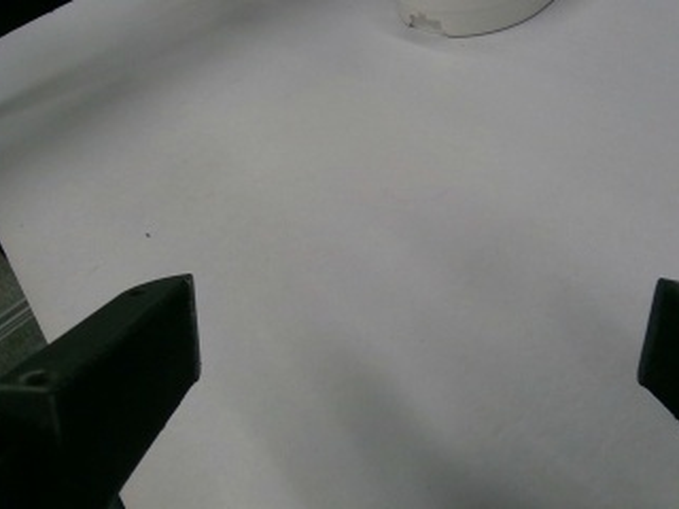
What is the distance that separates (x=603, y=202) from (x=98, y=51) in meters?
0.39

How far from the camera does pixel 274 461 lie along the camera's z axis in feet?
0.49

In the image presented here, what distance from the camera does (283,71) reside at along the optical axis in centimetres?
28.7

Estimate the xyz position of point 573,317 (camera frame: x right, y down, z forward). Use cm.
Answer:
(7.8, 2.1, 14.7)

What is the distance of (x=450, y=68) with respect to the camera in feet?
0.79

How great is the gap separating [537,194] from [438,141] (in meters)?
0.06

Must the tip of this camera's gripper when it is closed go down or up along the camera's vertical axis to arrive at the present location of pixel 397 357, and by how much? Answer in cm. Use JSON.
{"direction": "down", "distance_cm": 2.7}

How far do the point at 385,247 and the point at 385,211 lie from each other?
1.9 centimetres

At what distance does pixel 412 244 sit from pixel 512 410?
2.87 inches

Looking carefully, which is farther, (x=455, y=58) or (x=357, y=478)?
(x=455, y=58)

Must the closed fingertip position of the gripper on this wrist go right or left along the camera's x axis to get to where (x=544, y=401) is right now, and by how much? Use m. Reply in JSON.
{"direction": "right", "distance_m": 0.045}

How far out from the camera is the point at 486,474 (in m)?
0.13

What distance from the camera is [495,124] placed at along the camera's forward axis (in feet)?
0.69

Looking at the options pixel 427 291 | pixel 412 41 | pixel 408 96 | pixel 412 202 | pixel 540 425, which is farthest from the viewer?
pixel 412 41

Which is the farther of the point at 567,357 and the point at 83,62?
the point at 83,62

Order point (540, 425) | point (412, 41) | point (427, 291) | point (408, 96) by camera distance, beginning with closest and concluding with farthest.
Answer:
point (540, 425) → point (427, 291) → point (408, 96) → point (412, 41)

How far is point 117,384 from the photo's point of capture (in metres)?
0.07

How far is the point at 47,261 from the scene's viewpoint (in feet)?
0.80

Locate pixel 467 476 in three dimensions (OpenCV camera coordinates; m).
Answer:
(0.037, 0.064, 0.130)

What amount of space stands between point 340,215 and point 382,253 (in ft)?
0.10

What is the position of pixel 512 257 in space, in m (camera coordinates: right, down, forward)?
(0.064, 0.001, 0.166)

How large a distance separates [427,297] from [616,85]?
136mm

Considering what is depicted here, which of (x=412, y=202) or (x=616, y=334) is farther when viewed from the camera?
(x=412, y=202)

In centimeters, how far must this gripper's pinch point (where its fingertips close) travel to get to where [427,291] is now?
5.9

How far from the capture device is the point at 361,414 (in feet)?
0.49

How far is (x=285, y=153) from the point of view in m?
0.24

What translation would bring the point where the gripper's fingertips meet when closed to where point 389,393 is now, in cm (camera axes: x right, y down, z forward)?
(0.0, 3.7, 3.9)
